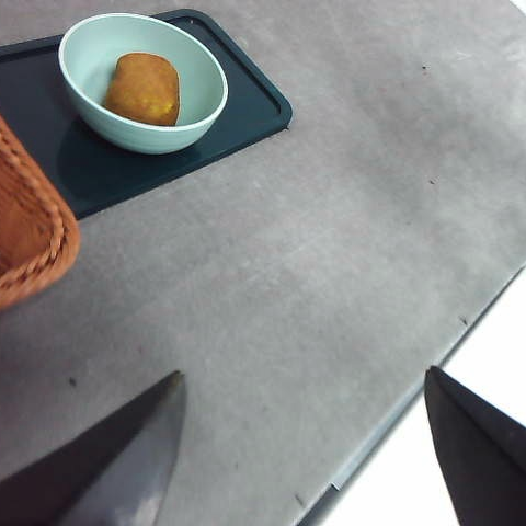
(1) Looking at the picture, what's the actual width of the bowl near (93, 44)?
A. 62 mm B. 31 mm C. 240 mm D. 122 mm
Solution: D
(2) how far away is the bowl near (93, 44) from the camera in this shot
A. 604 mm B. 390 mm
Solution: B
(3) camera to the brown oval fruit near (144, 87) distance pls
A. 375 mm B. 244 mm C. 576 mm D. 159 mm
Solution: A
